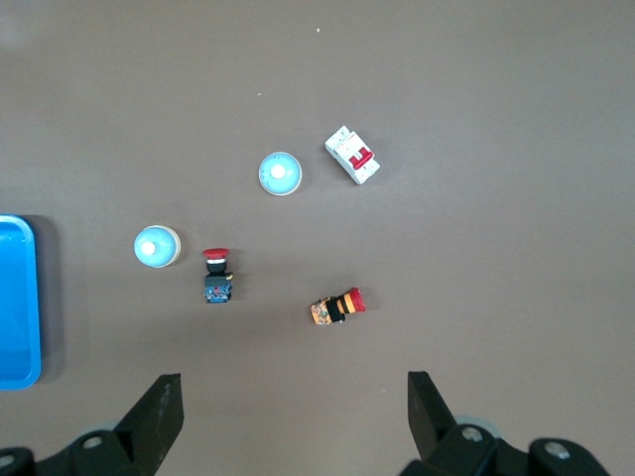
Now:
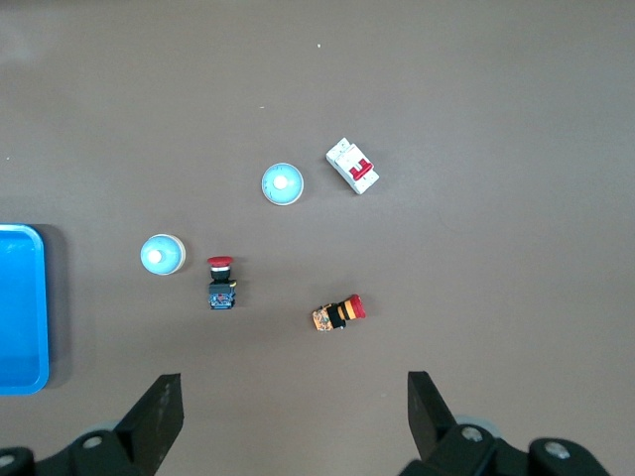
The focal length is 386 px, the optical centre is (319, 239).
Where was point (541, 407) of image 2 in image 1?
[544, 402]
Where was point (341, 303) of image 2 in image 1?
[341, 297]
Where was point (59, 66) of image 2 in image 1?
[48, 51]
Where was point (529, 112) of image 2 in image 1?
[535, 100]
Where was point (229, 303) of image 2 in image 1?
[225, 297]
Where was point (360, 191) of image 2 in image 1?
[360, 181]
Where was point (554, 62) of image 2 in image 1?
[562, 48]
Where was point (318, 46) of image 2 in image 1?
[318, 30]
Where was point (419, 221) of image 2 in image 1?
[421, 212]
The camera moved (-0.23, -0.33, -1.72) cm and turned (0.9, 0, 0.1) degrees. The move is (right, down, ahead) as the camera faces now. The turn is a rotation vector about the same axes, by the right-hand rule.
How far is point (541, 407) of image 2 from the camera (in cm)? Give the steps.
Match in image 1: (544, 402)
Lens distortion: small
Without the rotation = (544, 402) rotated by (-0.9, 0, -0.1) degrees = (546, 409)
Disparity in x = 546 − 541 = 5 px, too small to triangulate
Depth by eye ≈ 62.0 cm
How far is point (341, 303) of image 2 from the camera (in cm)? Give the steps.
Match in image 1: (341, 297)
Lens distortion: small
Without the rotation = (341, 297) rotated by (-0.9, 0, -0.1) degrees = (341, 303)
Disparity in x = 341 − 341 = 0 px, too small to triangulate
Depth by eye ≈ 59.4 cm
